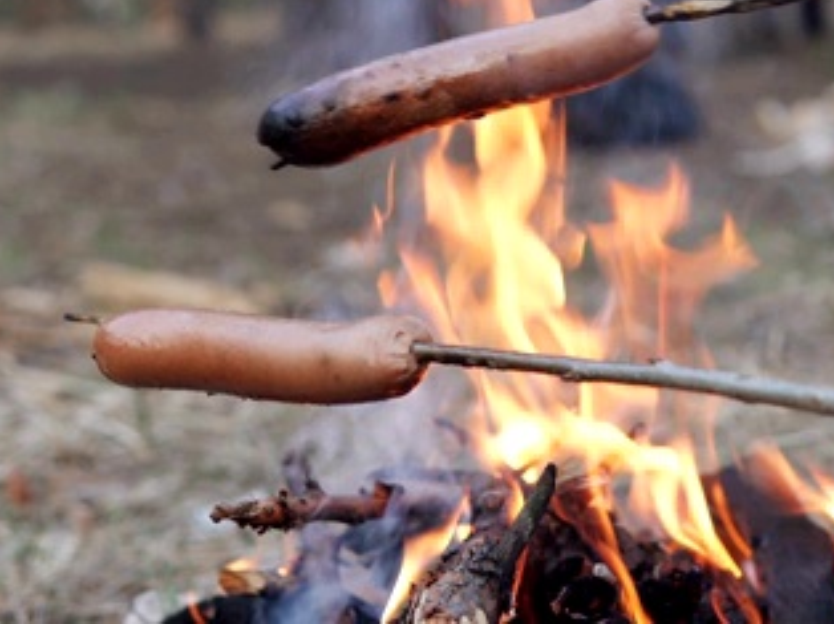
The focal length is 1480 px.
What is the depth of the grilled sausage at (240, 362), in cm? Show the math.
Edges: (93, 354), (427, 365)
Actual span ≈ 35.1 cm
Apparent span = √((427 − 93)² + (365 − 354)²) = 334 px
Depth = focal length × actual span / apparent span = 1480 × 35.1 / 334 = 155.5 cm
